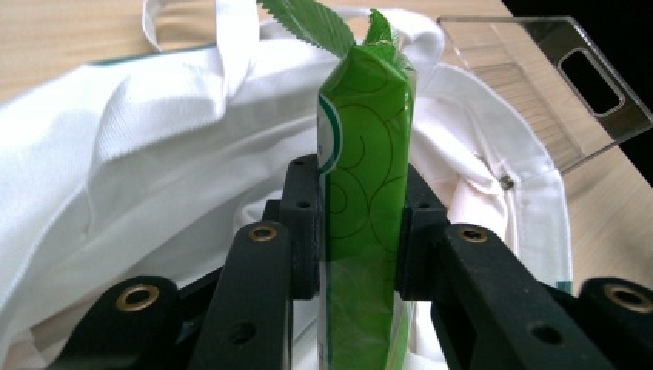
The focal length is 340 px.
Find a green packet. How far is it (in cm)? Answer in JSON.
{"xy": [365, 97], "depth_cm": 7.6}
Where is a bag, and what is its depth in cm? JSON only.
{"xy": [150, 142], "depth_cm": 10.4}
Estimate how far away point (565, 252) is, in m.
0.190
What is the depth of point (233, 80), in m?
0.144
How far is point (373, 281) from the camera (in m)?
0.090
